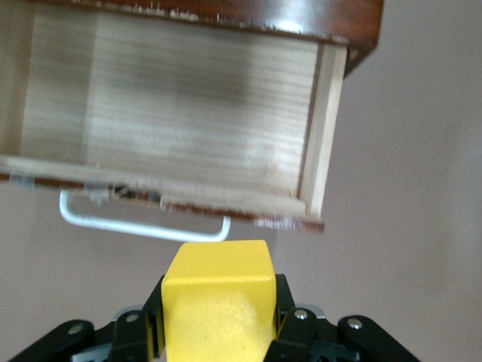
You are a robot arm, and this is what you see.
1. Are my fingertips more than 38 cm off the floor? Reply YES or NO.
NO
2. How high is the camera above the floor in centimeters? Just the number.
42.6
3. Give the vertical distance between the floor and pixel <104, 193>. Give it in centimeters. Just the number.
17.8
